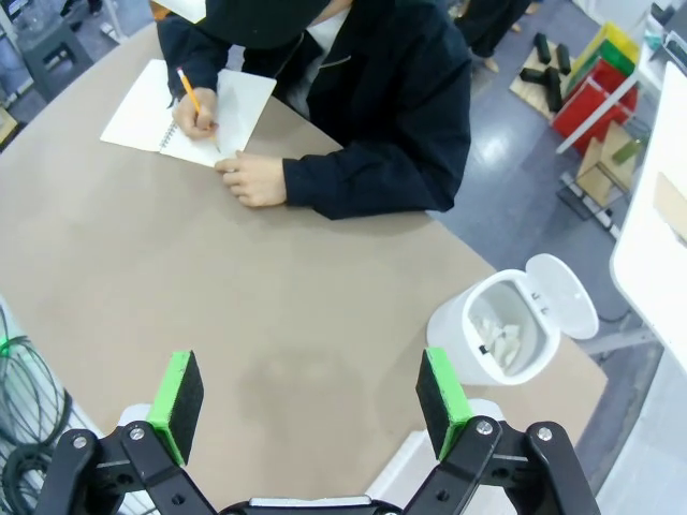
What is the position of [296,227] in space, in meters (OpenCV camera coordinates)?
(-0.071, -0.059, 0.585)

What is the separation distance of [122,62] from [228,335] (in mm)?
607

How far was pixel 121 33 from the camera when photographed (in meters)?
1.62

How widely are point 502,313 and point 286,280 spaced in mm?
320

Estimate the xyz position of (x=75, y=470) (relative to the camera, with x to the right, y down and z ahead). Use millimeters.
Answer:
(-62, 47, 66)

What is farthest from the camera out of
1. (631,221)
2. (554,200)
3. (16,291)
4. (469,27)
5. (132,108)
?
(554,200)

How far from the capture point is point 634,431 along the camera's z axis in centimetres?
135.6

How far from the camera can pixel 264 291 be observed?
0.55 meters

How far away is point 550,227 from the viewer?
1691mm

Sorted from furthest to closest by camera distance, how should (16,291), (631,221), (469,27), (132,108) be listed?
(469,27) → (631,221) → (132,108) → (16,291)

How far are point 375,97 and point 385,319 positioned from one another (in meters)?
0.36

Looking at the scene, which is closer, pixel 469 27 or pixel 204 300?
pixel 204 300

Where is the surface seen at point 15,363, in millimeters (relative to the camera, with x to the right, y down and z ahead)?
(-677, 198, 582)

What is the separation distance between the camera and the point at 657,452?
3.736 ft

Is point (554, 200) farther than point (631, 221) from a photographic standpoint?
Yes

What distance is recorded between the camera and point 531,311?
19.15 inches

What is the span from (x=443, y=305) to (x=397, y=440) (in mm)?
206

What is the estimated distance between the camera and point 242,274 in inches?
21.87

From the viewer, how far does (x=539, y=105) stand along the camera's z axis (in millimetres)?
1899

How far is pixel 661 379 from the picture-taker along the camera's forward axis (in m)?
1.42

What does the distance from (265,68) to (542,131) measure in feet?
5.65

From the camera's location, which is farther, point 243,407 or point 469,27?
point 469,27

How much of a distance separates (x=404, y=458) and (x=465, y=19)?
1.87 metres
